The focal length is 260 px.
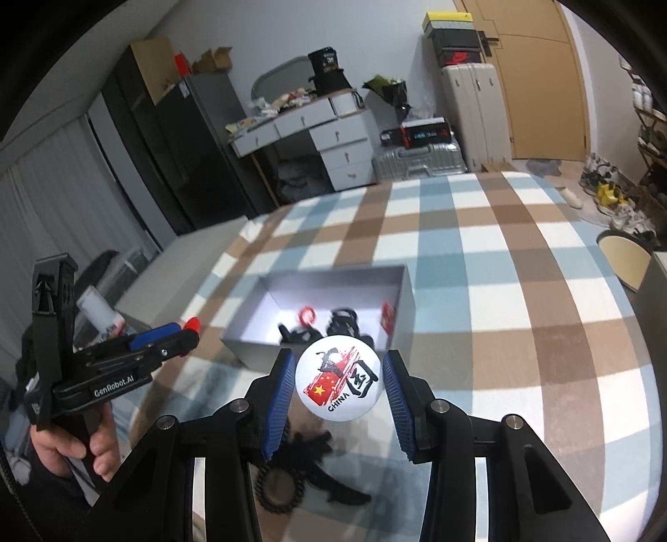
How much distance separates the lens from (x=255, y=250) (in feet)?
1.716

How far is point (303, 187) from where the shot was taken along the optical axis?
5.772 ft

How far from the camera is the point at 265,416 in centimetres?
7.3

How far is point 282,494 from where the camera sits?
16.3 cm

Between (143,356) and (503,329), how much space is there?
0.304 m

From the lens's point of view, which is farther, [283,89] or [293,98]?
[283,89]

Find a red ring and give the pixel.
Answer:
(307, 314)

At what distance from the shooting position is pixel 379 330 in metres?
0.263

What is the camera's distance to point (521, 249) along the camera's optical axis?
26.9 cm

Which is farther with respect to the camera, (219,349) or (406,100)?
(406,100)

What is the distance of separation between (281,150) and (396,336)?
2161 millimetres

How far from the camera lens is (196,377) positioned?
301 mm

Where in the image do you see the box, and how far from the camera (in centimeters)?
(402, 292), 20.8 centimeters

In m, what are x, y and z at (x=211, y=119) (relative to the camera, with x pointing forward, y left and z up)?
(1.388, 0.938, 1.238)

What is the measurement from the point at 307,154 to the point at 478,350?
1.984 meters

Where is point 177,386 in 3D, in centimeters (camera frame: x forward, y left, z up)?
(30.0, 23.8, -14.0)

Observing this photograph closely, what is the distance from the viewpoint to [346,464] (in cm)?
17.3

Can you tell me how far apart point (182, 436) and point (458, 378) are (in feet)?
0.670

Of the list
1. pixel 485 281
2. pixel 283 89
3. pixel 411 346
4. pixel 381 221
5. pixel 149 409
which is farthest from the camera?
pixel 283 89
